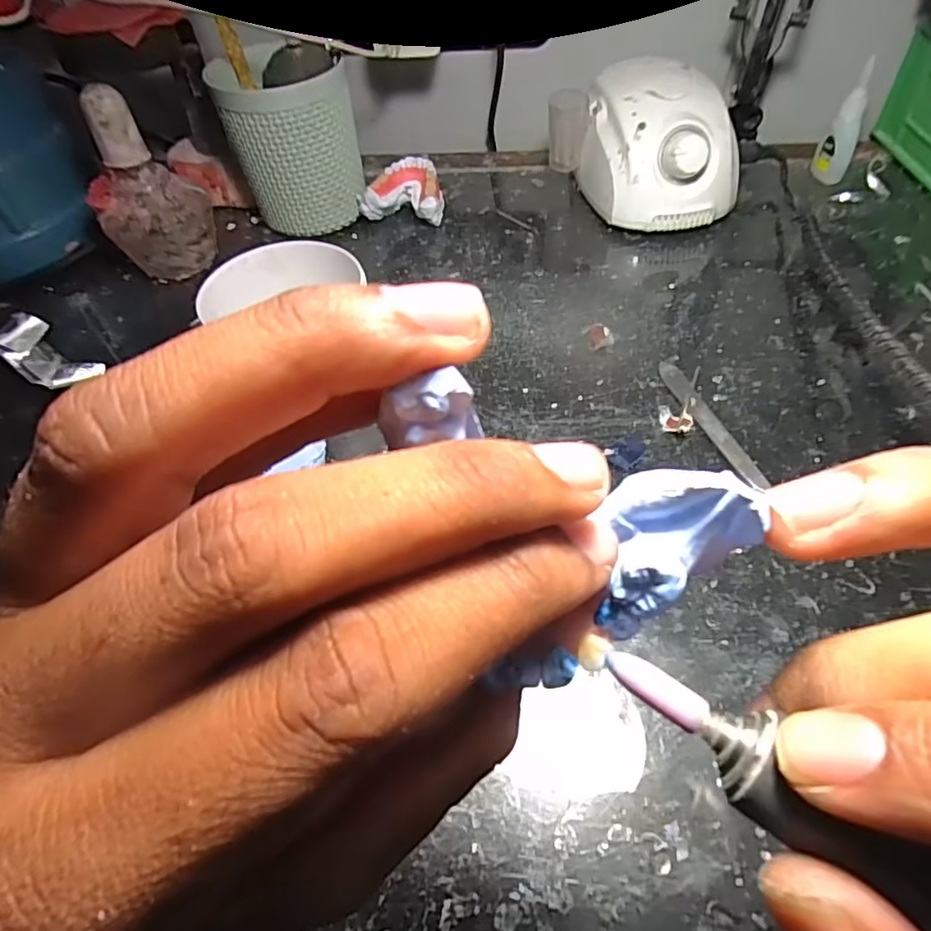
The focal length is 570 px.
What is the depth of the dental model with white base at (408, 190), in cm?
46.7
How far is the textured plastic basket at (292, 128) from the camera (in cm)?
44.0
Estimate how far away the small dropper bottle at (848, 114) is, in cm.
45.7
